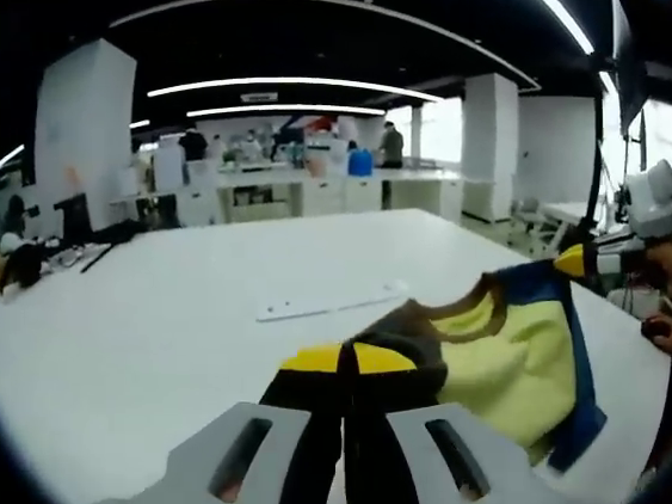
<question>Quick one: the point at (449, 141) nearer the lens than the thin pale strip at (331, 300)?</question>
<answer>no</answer>
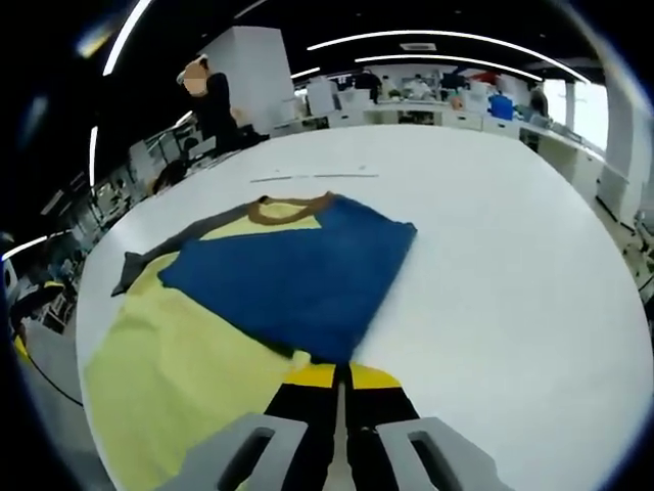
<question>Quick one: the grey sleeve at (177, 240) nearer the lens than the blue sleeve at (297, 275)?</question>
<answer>no</answer>
